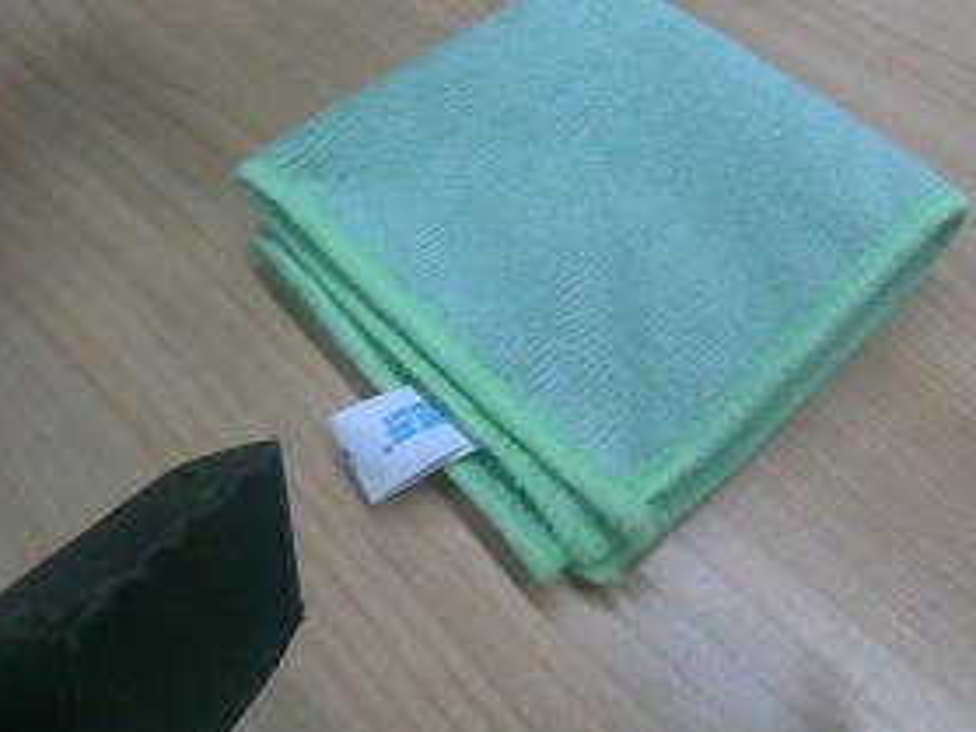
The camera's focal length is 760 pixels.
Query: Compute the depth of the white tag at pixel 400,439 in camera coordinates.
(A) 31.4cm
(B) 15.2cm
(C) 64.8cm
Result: B
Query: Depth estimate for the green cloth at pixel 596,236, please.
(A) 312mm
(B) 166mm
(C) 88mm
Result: B
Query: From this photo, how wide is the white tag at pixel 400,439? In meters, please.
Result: 0.020m
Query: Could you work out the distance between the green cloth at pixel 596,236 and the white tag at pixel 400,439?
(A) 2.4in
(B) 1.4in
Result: A
